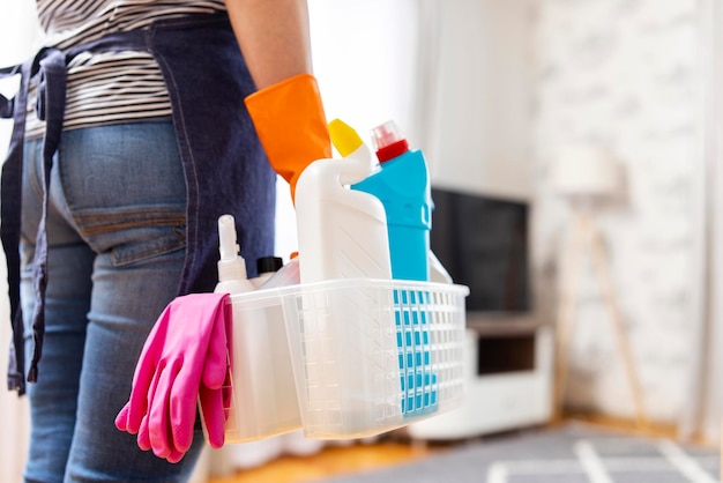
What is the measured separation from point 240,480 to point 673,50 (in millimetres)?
2781

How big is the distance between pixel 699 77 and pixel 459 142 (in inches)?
45.0

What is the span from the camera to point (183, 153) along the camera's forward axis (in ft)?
2.09

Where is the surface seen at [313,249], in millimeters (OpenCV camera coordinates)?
(-41, 6, 578)

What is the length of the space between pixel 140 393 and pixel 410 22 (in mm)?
2782

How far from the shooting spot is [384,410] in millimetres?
584

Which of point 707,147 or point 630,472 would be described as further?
point 707,147

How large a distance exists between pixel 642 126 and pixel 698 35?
476mm

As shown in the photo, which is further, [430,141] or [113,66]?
[430,141]

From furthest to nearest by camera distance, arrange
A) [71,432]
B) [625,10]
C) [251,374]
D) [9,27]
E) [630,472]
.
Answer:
[625,10], [630,472], [9,27], [71,432], [251,374]

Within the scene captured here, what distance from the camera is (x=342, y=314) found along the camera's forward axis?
565 millimetres

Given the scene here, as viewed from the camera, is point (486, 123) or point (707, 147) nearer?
point (707, 147)

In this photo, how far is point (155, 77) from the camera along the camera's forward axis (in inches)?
25.6

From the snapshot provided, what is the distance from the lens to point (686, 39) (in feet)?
10.6

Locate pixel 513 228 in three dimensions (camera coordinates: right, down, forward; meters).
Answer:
(0.78, -0.07, 3.49)

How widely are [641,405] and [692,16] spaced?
1852mm

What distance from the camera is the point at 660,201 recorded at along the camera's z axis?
328 centimetres

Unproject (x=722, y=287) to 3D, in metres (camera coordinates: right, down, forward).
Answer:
(1.58, 0.20, 2.97)

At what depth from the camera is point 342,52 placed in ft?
8.67

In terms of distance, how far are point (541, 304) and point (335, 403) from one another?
3.35 metres

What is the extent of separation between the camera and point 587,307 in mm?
3510

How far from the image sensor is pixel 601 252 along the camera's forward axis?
11.4ft

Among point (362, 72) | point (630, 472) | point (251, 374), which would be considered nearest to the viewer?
point (251, 374)
